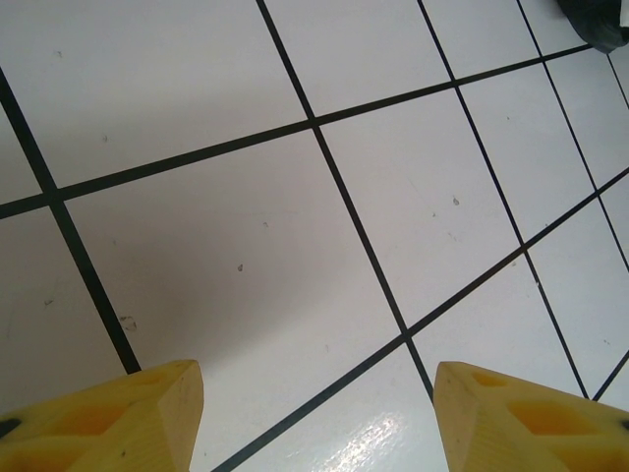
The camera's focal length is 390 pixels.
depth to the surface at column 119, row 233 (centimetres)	12.3
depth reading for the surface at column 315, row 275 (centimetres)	15.3
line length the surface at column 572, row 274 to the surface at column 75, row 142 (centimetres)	26.6
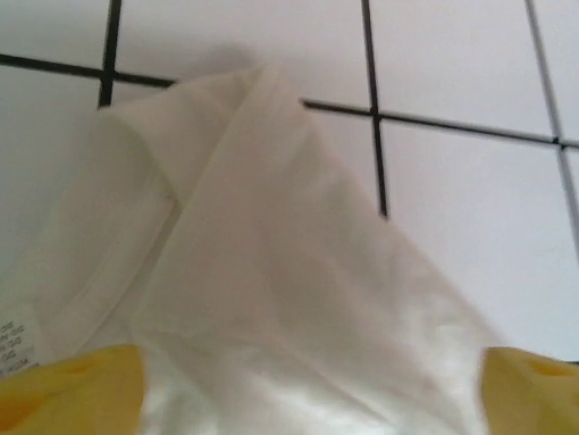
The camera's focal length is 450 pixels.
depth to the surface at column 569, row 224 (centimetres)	19.7
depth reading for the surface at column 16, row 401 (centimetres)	7.4
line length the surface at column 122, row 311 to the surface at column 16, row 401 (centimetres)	5.8
